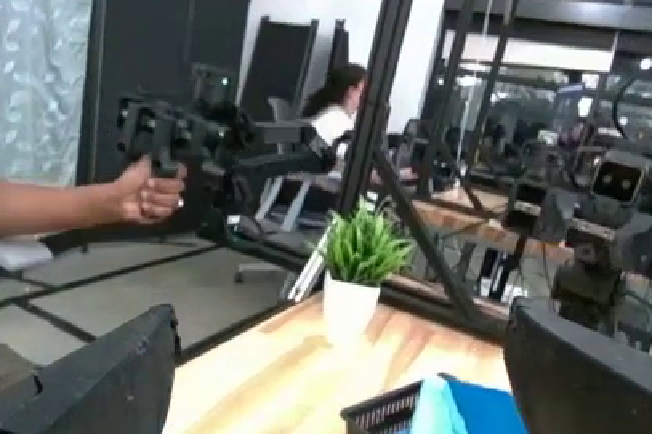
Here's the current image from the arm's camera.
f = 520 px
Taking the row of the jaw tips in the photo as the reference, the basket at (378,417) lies below it.
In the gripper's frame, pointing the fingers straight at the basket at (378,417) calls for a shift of 57 mm right and 242 mm down.
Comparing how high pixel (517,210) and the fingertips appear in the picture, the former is higher.
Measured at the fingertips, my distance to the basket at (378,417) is 370 mm.
